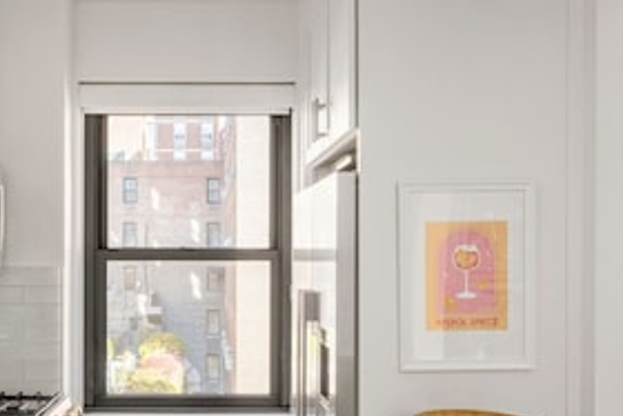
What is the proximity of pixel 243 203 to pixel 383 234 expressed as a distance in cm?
132

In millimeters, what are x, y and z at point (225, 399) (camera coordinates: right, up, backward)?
(-382, -849, -3298)

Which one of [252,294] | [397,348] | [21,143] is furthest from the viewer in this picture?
[252,294]

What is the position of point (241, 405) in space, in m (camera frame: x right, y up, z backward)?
(-0.31, -0.88, -3.30)

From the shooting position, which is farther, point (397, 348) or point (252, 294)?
point (252, 294)

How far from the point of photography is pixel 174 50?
3.24 m

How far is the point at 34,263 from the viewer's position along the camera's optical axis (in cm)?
285

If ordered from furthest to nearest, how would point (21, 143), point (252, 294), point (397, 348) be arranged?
point (252, 294)
point (21, 143)
point (397, 348)

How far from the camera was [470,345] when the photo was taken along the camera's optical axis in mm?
2247

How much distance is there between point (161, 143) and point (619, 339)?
2030 millimetres

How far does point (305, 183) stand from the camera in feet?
10.5

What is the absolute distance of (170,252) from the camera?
333cm

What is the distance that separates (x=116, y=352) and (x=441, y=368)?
1.62 metres

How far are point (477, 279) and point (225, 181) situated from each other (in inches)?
58.6

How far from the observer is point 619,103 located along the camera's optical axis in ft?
7.47

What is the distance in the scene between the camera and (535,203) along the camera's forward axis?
230 cm

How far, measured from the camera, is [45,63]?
292 cm

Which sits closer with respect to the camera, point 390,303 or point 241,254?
point 390,303

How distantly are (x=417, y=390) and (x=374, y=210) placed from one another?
20.9 inches

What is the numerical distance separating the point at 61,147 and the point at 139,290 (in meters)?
0.76

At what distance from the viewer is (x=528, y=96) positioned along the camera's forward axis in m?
2.32

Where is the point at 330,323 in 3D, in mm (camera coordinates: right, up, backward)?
(50, -342, -2238)

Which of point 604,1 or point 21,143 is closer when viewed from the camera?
point 604,1
